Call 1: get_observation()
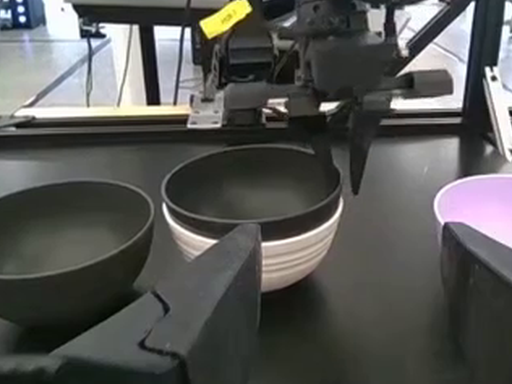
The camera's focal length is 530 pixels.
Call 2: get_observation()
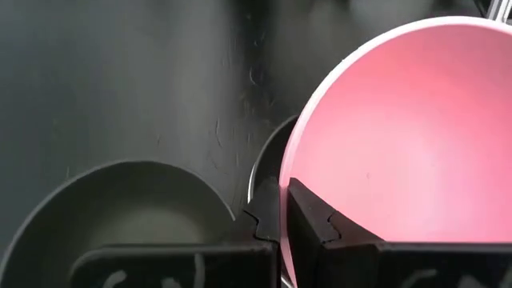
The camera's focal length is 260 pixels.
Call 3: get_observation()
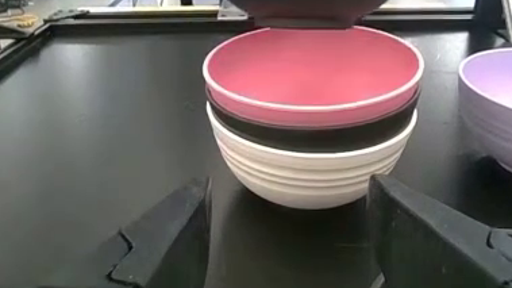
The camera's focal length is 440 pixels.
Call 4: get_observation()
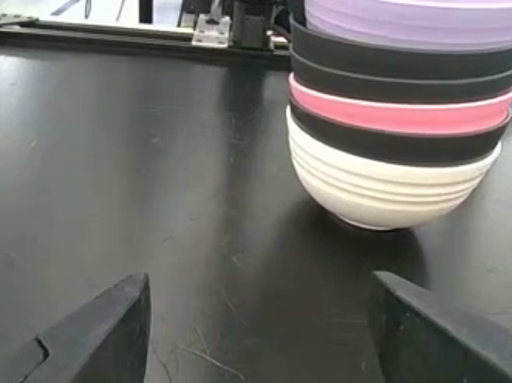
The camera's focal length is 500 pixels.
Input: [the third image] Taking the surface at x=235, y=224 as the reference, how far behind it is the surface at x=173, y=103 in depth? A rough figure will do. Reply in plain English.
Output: 168 millimeters behind.
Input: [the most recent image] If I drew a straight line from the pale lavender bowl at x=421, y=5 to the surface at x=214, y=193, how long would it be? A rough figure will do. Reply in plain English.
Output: Best guess: 216 millimeters.
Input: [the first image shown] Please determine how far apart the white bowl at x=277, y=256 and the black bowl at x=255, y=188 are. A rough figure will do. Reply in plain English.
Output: Close to 135 millimeters.
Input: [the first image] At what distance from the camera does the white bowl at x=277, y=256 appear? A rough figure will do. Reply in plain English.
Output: I'd estimate 396 millimeters.
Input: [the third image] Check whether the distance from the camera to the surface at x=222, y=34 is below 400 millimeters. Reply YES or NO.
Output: NO.
